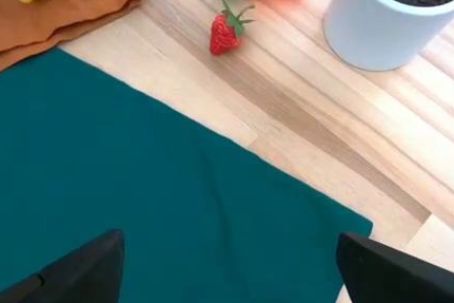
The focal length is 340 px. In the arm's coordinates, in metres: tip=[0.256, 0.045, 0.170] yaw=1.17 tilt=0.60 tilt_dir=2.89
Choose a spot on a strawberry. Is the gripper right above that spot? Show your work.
Strawberry: pixel (227, 24)
Spot straight below the gripper: (230, 260)
Error right in the picture ~ 0.001 m
Error up in the picture ~ 0.202 m
Picture right, in the arm's axes = (cos(yaw), sin(yaw)) = (cos(1.17), sin(1.17)) = (0.390, 0.921)
Picture up, in the arm's axes = (-sin(yaw), cos(yaw)) = (-0.921, 0.390)
Move = error right * picture right + error up * picture up = 0.001 * (0.390, 0.921) + 0.202 * (-0.921, 0.390) = (-0.186, 0.080) m
Goal = tip + move = (0.256, 0.045) + (-0.186, 0.080) = (0.070, 0.125) m
Distance to move = sqrt((-0.186)**2 + 0.080**2) = 0.202 m
Lined up (within 0.02 m)? 0.202 >= 0.02, so no
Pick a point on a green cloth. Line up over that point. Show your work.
Green cloth: pixel (65, 158)
Spot straight below the gripper: (230, 260)
Error right in the picture ~ -0.145 m
Error up in the picture ~ 0.088 m
Picture right, in the arm's axes = (cos(yaw), sin(yaw)) = (cos(1.17), sin(1.17)) = (0.390, 0.921)
Picture up, in the arm's axes = (-sin(yaw), cos(yaw)) = (-0.921, 0.390)
Move = error right * picture right + error up * picture up = -0.145 * (0.390, 0.921) + 0.088 * (-0.921, 0.390) = (-0.138, -0.099) m
Goal = tip + move = (0.256, 0.045) + (-0.138, -0.099) = (0.118, -0.054) m
Distance to move = sqrt((-0.138)**2 + (-0.099)**2) = 0.170 m
Lined up to begin with (within 0.02 m)? 0.170 >= 0.02, so no
